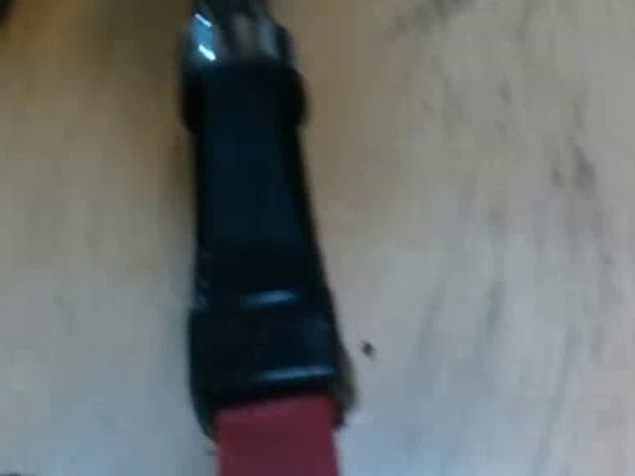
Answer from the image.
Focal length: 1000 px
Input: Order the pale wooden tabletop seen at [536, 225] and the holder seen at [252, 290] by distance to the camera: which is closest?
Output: holder
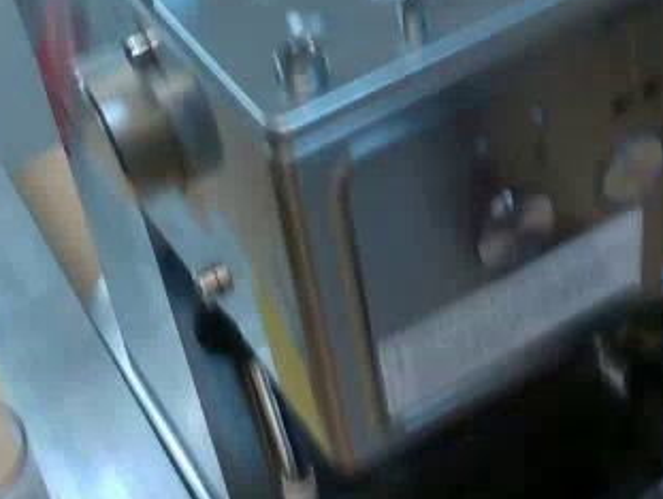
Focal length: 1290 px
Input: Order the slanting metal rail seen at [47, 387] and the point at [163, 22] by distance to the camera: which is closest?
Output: point at [163, 22]
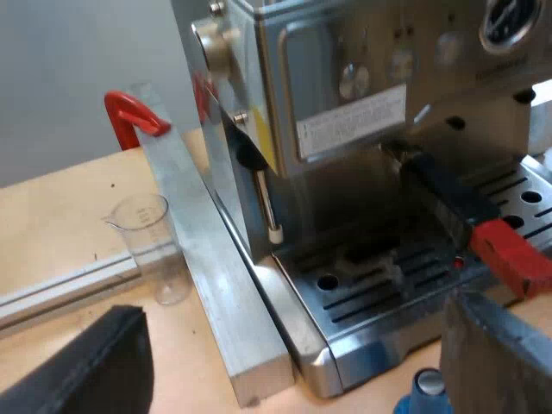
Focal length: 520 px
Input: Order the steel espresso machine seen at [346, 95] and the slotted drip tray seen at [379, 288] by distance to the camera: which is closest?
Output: steel espresso machine
